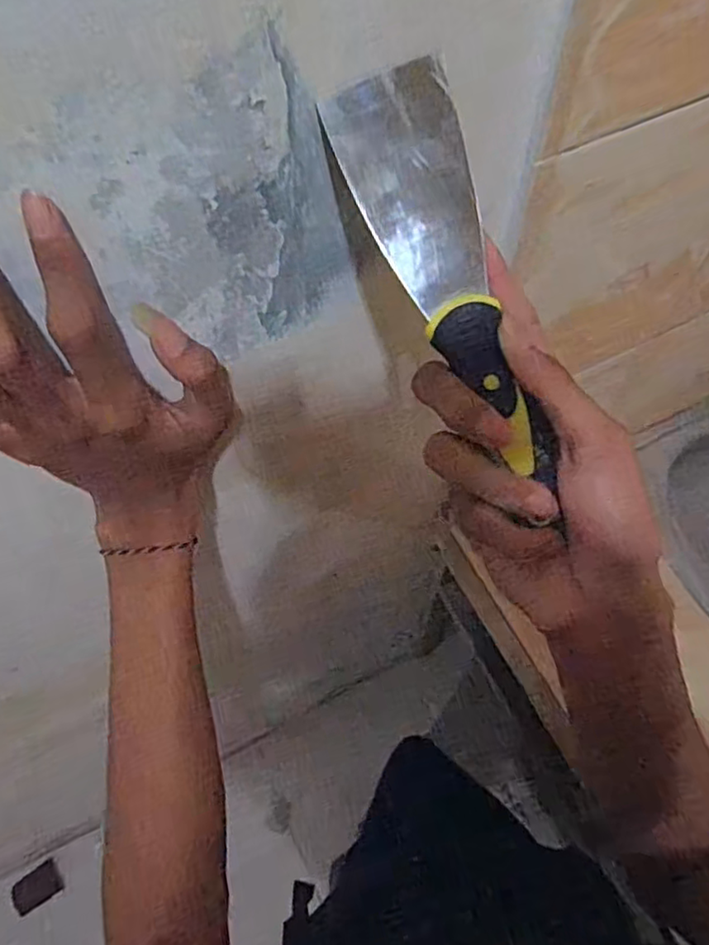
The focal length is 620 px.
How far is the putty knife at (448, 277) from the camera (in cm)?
25.1
